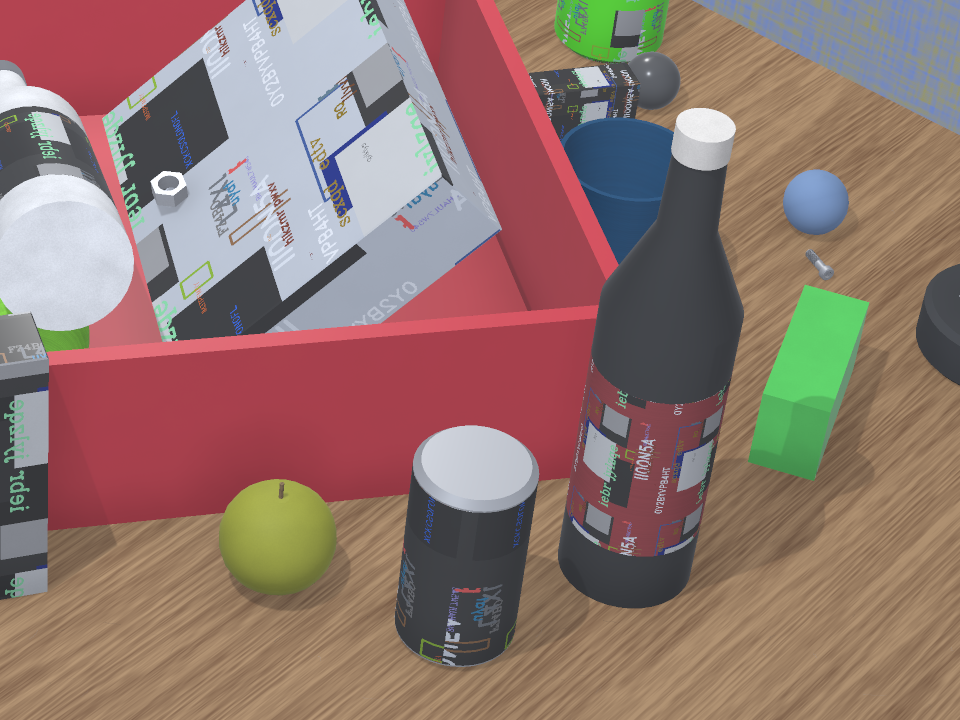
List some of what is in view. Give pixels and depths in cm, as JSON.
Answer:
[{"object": "can", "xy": [465, 545], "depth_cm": 145.3}, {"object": "ball", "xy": [815, 202], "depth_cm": 182.2}]

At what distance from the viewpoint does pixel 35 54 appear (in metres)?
1.824

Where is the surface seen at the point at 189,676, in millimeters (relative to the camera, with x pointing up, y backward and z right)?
(-167, -1490, -154)

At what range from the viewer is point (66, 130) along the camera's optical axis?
1611 millimetres

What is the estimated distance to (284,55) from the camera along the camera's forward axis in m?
1.705

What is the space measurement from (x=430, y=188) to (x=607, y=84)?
0.983 feet

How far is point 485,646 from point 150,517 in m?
0.211

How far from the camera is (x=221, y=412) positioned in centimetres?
154.0

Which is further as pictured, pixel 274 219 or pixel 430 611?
pixel 274 219

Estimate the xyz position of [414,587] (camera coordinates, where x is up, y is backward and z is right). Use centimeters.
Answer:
(-12.0, -148.9, -3.5)

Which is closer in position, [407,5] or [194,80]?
[194,80]

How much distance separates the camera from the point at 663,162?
5.766 ft

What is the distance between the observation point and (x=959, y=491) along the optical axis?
1669 millimetres

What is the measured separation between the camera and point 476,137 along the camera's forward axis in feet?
6.019

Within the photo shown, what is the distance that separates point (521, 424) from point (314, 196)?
6.94 inches

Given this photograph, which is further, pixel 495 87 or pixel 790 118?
pixel 790 118

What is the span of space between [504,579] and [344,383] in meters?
0.152

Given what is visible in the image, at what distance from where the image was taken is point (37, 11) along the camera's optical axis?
180.4 cm
